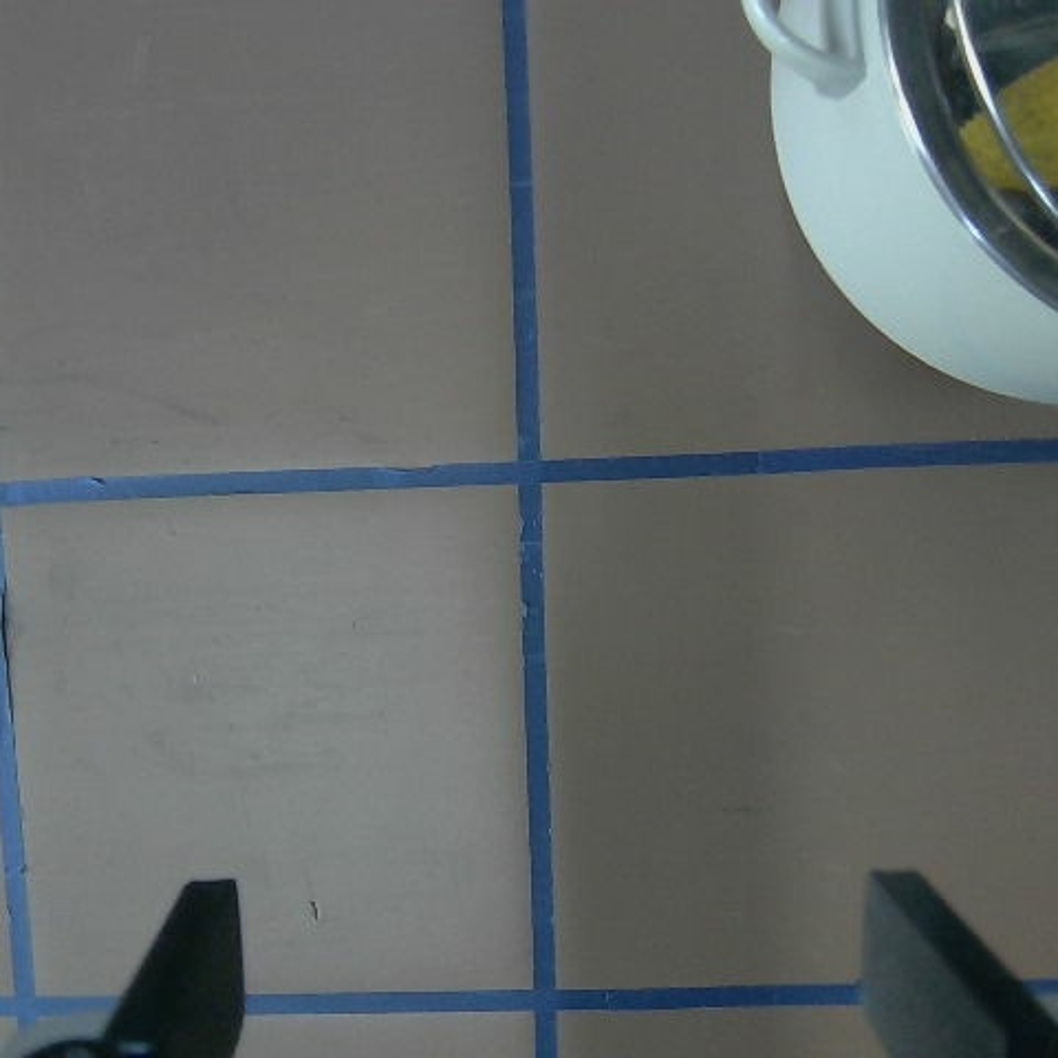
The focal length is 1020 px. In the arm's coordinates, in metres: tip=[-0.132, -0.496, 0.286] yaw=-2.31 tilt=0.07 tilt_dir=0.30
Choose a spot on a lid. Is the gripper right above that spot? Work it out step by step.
Lid: pixel (1034, 98)
Spot straight below the gripper: (532, 618)
Offset right in the picture ≈ 0.169 m
Offset up in the picture ≈ 0.190 m
Picture right, in the arm's axes = (cos(yaw), sin(yaw)) = (cos(-2.31), sin(-2.31)) = (-0.674, -0.739)
Picture up, in the arm's axes = (-sin(yaw), cos(yaw)) = (0.739, -0.674)
Move = offset right * picture right + offset up * picture up = 0.169 * (-0.674, -0.739) + 0.190 * (0.739, -0.674) = (0.027, -0.253) m
New position = tip + move = (-0.132, -0.496) + (0.027, -0.253) = (-0.105, -0.749) m
Length of the move = sqrt(0.027^2 + (-0.253)^2) = 0.254 m
Lined up (within 0.02 m)? 0.254 >= 0.02, so no
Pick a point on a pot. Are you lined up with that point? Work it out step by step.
Pot: pixel (1015, 274)
Spot straight below the gripper: (532, 618)
Offset right in the picture ≈ 0.144 m
Offset up in the picture ≈ 0.123 m
Picture right, in the arm's axes = (cos(yaw), sin(yaw)) = (cos(-2.31), sin(-2.31)) = (-0.674, -0.739)
Picture up, in the arm's axes = (-sin(yaw), cos(yaw)) = (0.739, -0.674)
Move = offset right * picture right + offset up * picture up = 0.144 * (-0.674, -0.739) + 0.123 * (0.739, -0.674) = (-0.006, -0.189) m
New position = tip + move = (-0.132, -0.496) + (-0.006, -0.189) = (-0.138, -0.685) m
Length of the move = sqrt((-0.006)^2 + (-0.189)^2) = 0.189 m
Lined up (within 0.02 m)? 0.189 >= 0.02, so no
